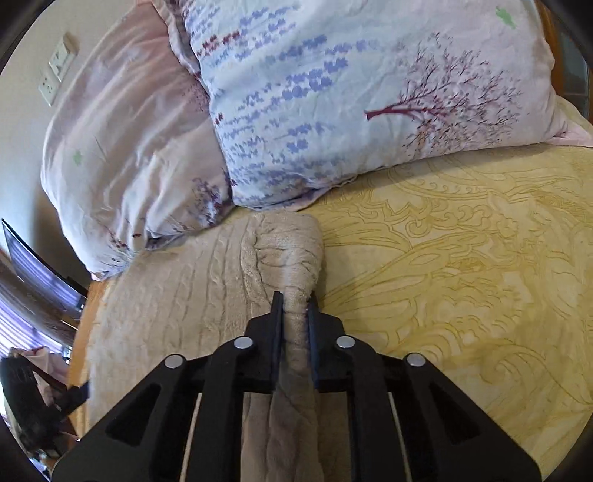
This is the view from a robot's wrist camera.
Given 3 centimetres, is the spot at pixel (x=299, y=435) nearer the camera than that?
No
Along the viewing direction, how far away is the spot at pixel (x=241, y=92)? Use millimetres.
~162 millimetres
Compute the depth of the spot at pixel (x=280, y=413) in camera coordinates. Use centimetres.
~8.0 centimetres
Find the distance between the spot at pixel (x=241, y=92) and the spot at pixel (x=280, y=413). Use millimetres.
~223 millimetres
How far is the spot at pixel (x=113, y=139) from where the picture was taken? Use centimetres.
~19.9 centimetres
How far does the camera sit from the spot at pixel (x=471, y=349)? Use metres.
~0.086 metres
